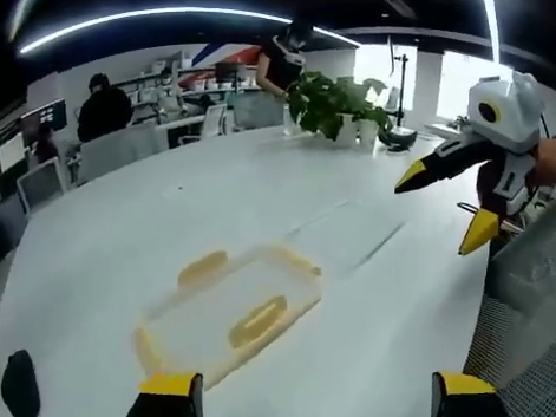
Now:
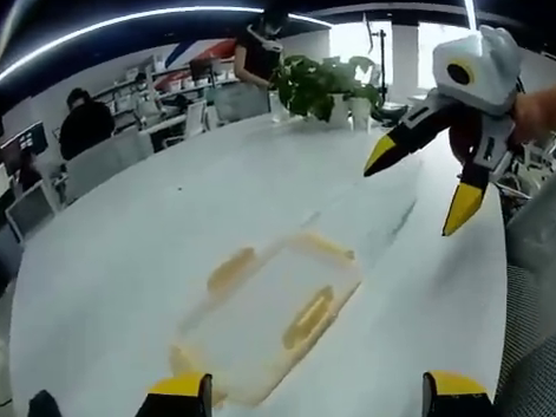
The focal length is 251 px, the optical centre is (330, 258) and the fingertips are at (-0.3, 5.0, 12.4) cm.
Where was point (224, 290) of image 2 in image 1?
[193, 286]
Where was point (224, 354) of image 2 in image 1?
[181, 344]
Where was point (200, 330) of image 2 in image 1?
[163, 319]
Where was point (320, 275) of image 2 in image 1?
[282, 286]
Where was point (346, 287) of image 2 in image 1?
[305, 301]
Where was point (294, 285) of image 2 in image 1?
[257, 291]
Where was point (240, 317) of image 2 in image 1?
[201, 313]
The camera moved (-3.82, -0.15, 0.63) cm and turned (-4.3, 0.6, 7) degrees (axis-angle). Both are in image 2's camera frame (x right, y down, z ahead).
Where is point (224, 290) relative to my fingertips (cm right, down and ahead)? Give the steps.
Same point in image 1: (193, 286)
Lens distortion: too large to triangulate
Estimated depth ≈ 24.1 cm
Right of the camera ≈ -10.9 cm
Down from the camera ≈ 3.2 cm
Offset = (right, down, depth) − fingertips = (-10.9, 3.2, 24.1) − (-0.3, 5.0, 12.4) = (-10.6, -1.8, 11.7) cm
Between the fingers? no
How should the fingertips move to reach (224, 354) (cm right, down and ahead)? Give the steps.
Same point in image 1: (181, 344)
Lens distortion: too large to triangulate
Estimated depth ≈ 18.6 cm
Right of the camera ≈ -8.9 cm
Down from the camera ≈ 8.0 cm
Offset = (right, down, depth) − fingertips = (-8.9, 8.0, 18.6) − (-0.3, 5.0, 12.4) = (-8.6, 3.0, 6.2) cm
Between the fingers? no
